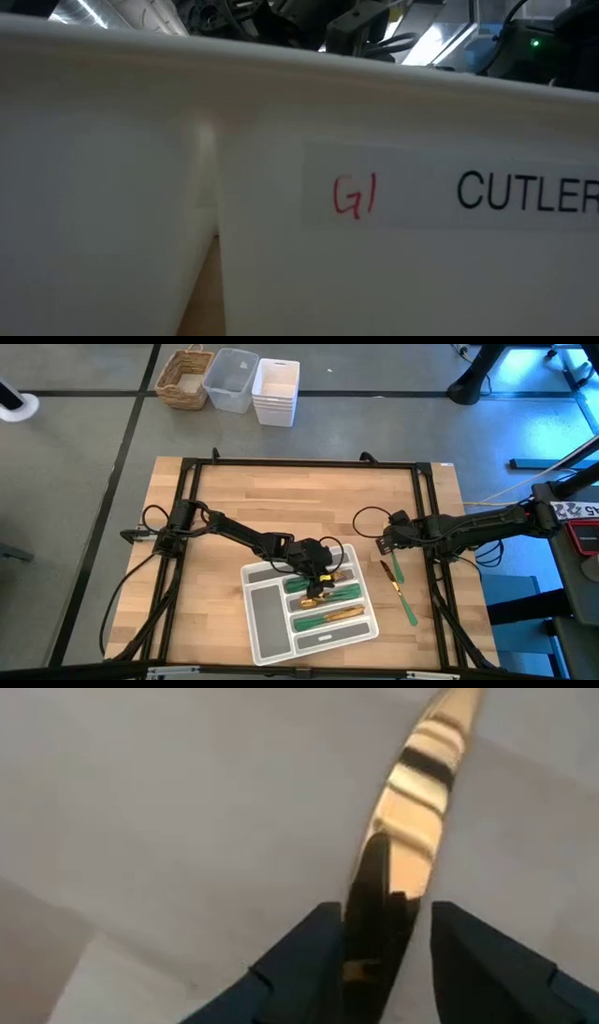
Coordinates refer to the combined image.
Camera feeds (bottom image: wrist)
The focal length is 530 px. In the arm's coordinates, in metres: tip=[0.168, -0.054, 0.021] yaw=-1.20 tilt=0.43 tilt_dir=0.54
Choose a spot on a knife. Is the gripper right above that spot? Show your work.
Knife: at (409, 823)
Spot straight below the gripper: (391, 914)
Gap right in the picture ≈ 0.004 m
Gap up in the picture ≈ 0.025 m
Picture right, in the arm's axes = (cos(yaw), sin(yaw)) = (cos(-1.20), sin(-1.20)) = (0.362, -0.932)
Picture up, in the arm's axes = (-sin(yaw), cos(yaw)) = (0.932, 0.362)
Move = gap right × picture right + gap up × picture up = 0.004 × (0.362, -0.932) + 0.025 × (0.932, 0.362) = (0.025, 0.005) m
Target = tip + move = (0.168, -0.054) + (0.025, 0.005) = (0.193, -0.049) m
Length of the move = √(0.025² + 0.005²) = 0.025 m
Lined up (within 0.02 m)? 0.025 ≥ 0.02, so no
